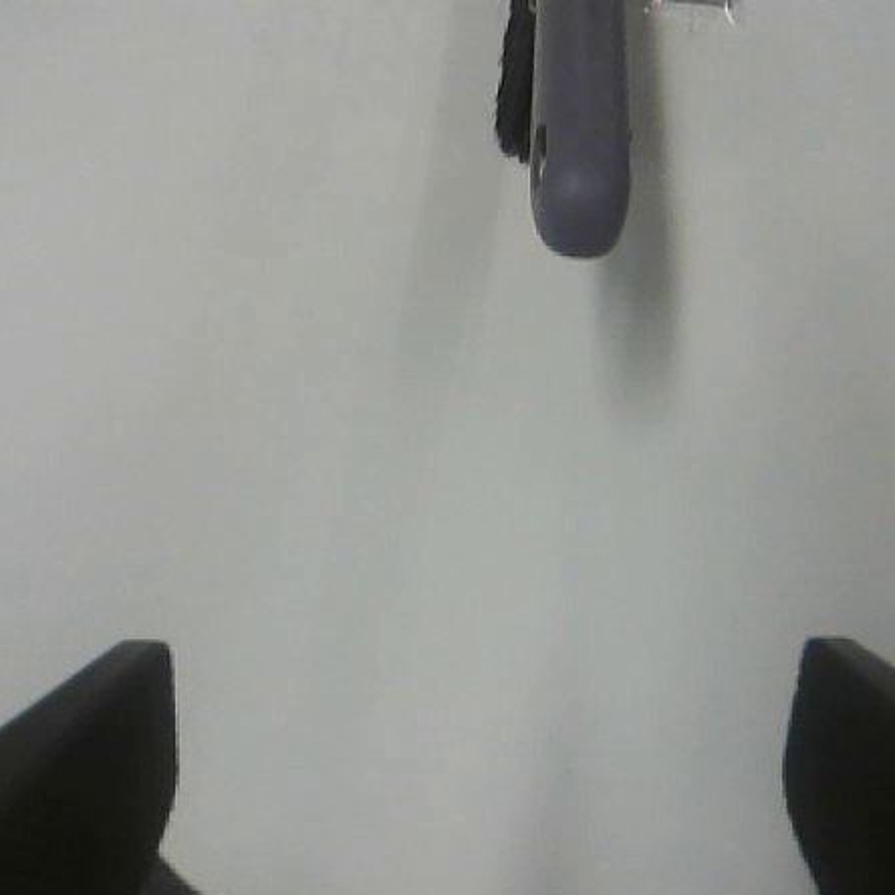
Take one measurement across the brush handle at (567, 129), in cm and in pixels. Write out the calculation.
Physical span ≈ 2.6 cm
Edges: (533, 129), (627, 129)
Apparent span = 627 − 533 = 94 px
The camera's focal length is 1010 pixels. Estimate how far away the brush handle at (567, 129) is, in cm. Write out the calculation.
Distance from the camera = focal length × physical span / apparent span = 1010 × 2.6 / 94 = 27.9 cm
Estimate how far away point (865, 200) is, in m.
0.433
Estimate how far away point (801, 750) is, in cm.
11.7
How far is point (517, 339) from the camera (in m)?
0.396
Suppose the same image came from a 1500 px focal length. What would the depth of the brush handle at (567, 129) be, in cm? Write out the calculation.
Distance from the camera = focal length × physical span / apparent span = 1500 × 2.6 / 94 = 41.5 cm
